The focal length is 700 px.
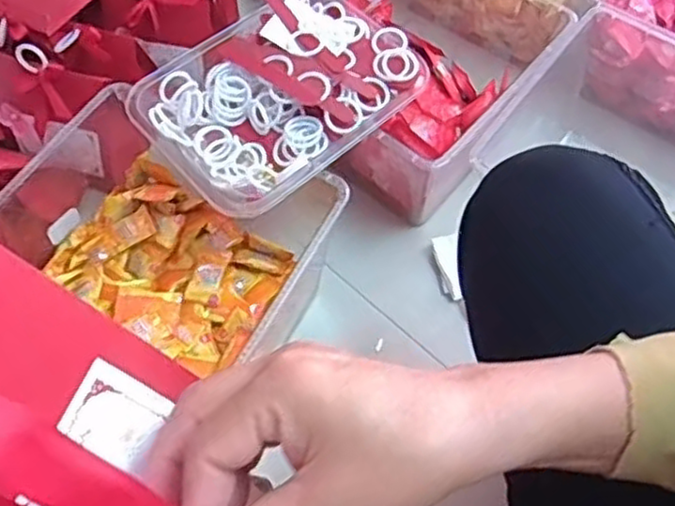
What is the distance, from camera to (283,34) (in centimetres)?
70.1

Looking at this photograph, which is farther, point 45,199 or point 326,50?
point 45,199

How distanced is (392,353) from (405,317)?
0.044 meters

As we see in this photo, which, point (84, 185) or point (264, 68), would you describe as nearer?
point (264, 68)

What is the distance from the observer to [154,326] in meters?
0.769

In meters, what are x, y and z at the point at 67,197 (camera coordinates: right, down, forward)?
(-0.315, -0.069, 0.844)

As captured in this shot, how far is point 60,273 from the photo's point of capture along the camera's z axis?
77.2 centimetres

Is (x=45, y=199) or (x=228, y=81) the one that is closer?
(x=228, y=81)

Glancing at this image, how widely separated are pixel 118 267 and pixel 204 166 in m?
0.195

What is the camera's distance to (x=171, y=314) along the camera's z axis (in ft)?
2.601

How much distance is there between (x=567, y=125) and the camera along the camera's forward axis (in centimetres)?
95.8

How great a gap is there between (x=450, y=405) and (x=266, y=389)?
6.9 cm

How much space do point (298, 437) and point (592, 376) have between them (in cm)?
12.0

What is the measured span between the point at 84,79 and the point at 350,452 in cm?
67.8

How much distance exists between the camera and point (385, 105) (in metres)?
0.691

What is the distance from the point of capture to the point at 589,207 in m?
0.444

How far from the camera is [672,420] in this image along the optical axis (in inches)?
11.45

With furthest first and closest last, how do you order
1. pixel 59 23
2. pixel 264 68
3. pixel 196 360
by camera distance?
1. pixel 59 23
2. pixel 196 360
3. pixel 264 68

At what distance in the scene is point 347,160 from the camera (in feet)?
2.874

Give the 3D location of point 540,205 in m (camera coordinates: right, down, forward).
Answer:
(0.138, -0.033, 0.465)

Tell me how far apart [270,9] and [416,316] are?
15.37 inches

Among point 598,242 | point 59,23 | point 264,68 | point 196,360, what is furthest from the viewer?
point 59,23

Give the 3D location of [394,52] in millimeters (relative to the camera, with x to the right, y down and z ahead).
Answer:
(59, -207, 695)
